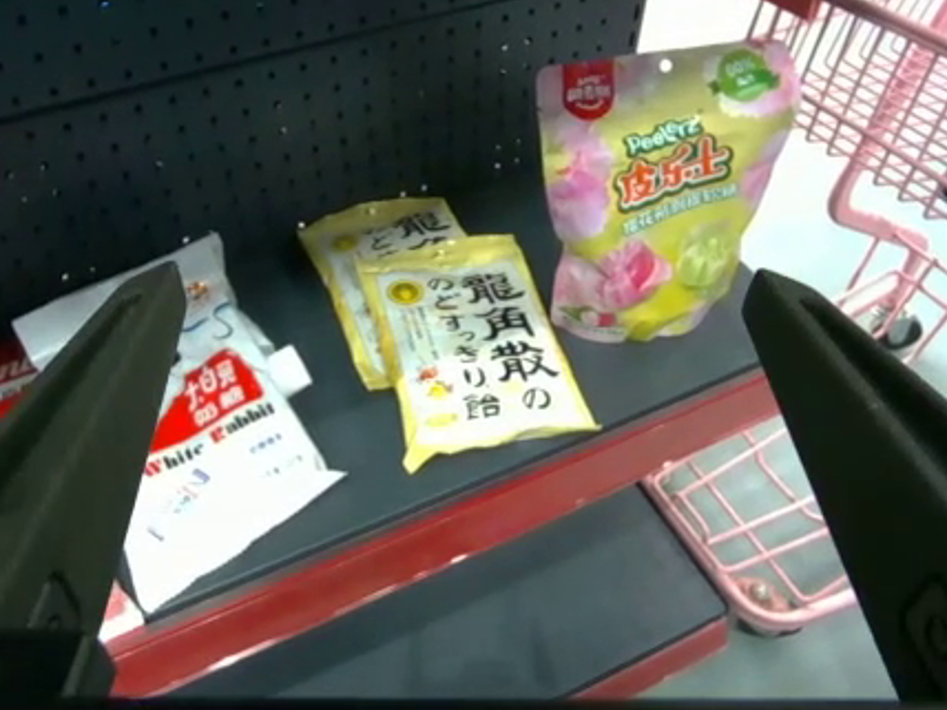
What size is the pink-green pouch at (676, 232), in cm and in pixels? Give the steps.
Physical size ≈ 20.3 cm
Opposite edges: (665, 52), (683, 332)
Size in pixels = √((683 - 665)² + (332 - 52)²) = 281 px
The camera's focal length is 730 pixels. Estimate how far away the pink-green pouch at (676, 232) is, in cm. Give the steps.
Distance = focal length × physical size / size in pixels = 730 × 20.3 / 281 = 52.7 cm
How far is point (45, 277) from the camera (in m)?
0.56
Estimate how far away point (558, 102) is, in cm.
45.6
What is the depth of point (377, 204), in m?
0.64
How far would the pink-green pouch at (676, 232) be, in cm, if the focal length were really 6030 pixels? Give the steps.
Distance = focal length × physical size / size in pixels = 6030 × 20.3 / 281 = 435.6 cm
